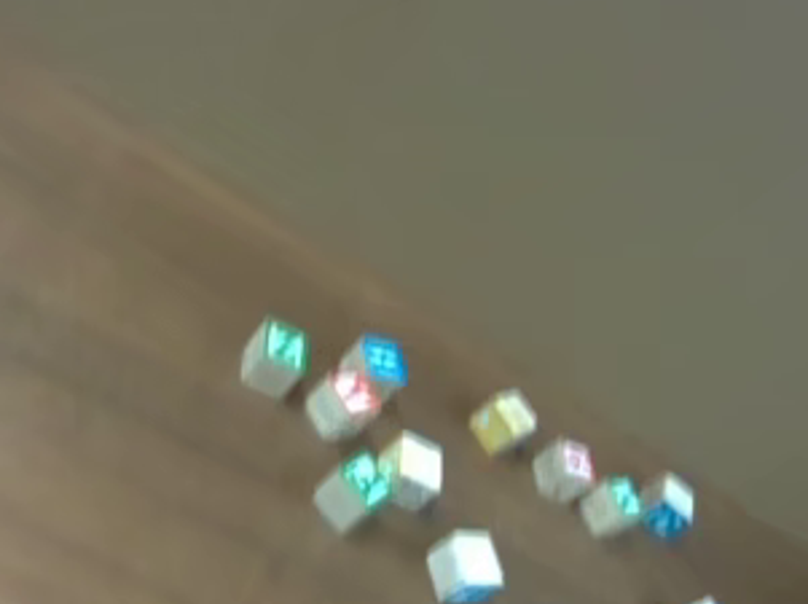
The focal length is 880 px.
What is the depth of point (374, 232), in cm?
64.4
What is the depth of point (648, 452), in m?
0.733
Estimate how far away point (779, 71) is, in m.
0.521
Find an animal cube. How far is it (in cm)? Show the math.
Location: (277, 347)
Opposite edges: (260, 389), (291, 327)
Size in the image = √((291 - 260)² + (389 - 327)²) = 69 px
True size ≈ 4.2 cm
Depth = focal length · true size / size in the image = 880 · 4.2 / 69 = 53.6 cm
